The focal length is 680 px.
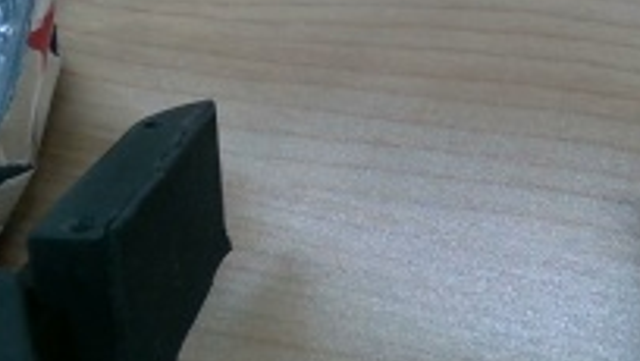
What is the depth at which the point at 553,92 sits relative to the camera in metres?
0.121

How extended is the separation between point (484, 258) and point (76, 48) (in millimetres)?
98

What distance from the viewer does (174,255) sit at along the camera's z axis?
8.3cm

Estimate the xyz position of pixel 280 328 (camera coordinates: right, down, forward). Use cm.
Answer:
(-0.6, 2.3, 11.3)

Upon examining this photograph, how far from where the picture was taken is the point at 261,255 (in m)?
0.120

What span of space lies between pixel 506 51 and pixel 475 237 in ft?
0.126

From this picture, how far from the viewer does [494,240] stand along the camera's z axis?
11.2 centimetres

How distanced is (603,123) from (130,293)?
0.279ft

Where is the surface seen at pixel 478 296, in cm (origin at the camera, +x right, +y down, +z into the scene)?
(2.5, 1.8, 10.8)

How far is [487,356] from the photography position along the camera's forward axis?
10.4 cm

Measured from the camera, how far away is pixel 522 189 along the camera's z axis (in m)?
0.114

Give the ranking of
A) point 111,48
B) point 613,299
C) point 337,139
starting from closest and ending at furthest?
1. point 613,299
2. point 337,139
3. point 111,48

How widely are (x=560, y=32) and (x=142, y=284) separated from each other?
92 mm

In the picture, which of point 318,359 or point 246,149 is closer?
point 318,359

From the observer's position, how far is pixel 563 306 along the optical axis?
105 mm

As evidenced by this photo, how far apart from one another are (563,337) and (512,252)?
0.049 feet

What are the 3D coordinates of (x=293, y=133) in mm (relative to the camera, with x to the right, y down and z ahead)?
(-5, -9, 130)

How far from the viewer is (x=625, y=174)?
4.39 inches

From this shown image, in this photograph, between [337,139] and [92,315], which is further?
[337,139]

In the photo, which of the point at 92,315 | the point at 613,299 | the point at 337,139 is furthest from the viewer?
the point at 337,139

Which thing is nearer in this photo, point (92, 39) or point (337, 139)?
point (337, 139)

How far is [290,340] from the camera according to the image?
0.112 m
